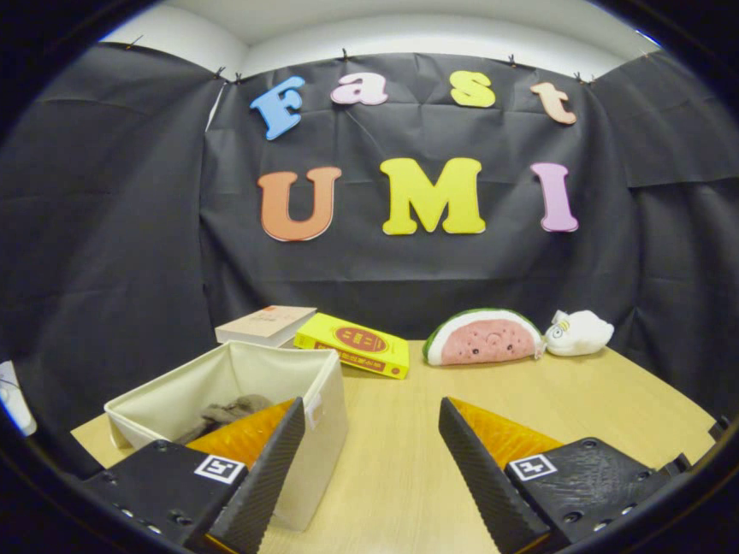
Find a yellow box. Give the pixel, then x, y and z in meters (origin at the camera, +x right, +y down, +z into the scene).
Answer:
(356, 344), at (-0.031, 0.176, 0.608)

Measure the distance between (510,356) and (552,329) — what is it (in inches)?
6.73

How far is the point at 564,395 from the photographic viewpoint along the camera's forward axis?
389 mm

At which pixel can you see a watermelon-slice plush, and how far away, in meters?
(484,338), 0.599 meters

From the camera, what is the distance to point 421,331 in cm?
94.9

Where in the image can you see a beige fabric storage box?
(304,389)

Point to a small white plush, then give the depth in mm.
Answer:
[578,332], 546 mm

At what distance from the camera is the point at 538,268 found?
86.9 centimetres

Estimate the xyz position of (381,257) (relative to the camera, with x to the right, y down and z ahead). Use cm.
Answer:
(3.9, -7.6, 94.6)

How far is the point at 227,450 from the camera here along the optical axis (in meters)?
0.079

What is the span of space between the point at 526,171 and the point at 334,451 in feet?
3.604

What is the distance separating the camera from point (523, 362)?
598 mm

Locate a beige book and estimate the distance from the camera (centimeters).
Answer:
(266, 324), 64.5 centimeters

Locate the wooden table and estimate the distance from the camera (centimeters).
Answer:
[551,397], 39.9 centimeters

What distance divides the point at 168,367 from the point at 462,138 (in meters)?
1.479

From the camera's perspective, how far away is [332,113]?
35.61 inches

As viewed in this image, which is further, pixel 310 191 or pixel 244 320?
pixel 310 191

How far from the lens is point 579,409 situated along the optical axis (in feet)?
1.063

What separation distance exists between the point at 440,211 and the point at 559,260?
0.503 meters

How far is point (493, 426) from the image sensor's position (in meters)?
0.100

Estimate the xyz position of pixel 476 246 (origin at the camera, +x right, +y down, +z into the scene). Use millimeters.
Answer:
(369, -122, 897)

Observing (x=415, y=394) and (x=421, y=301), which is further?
(x=421, y=301)

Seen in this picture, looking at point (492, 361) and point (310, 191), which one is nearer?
point (492, 361)
